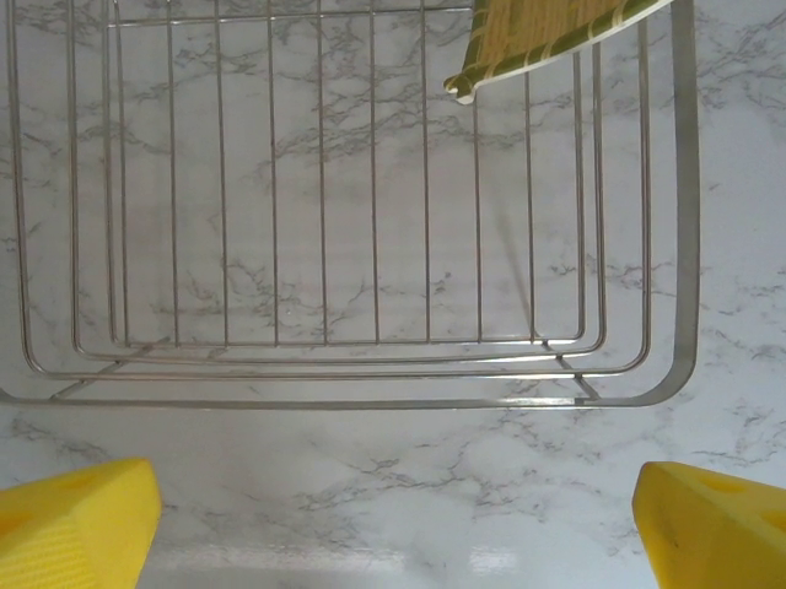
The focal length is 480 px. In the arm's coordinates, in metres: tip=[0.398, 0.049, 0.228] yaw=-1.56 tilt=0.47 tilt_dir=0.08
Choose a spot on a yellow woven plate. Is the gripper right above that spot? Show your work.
Yellow woven plate: at (517, 33)
Going straight down, the gripper lands at: (409, 367)
Offset right in the picture ≈ 0.054 m
Offset up in the picture ≈ 0.174 m
Picture right, in the arm's axes = (cos(yaw), sin(yaw)) = (cos(-1.56), sin(-1.56)) = (0.011, -1.000)
Picture up, in the arm's axes = (-sin(yaw), cos(yaw)) = (1.000, 0.011)
Move = offset right · picture right + offset up · picture up = 0.054 · (0.011, -1.000) + 0.174 · (1.000, 0.011) = (0.175, -0.052) m
Goal = tip + move = (0.398, 0.049) + (0.175, -0.052) = (0.573, -0.003) m
Length of the move = √(0.175² + (-0.052)²) = 0.183 m
Lined up (within 0.02 m)? 0.183 ≥ 0.02, so no
